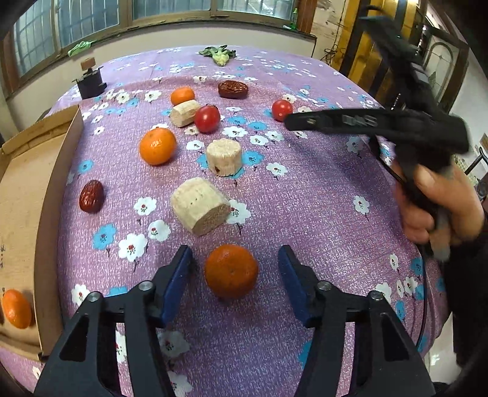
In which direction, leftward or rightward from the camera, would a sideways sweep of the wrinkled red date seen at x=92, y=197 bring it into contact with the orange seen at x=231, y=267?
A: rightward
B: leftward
A
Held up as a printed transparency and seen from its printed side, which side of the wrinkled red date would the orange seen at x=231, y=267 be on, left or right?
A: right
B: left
A
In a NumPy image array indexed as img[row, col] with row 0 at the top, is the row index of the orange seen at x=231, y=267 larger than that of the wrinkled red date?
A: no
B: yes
B
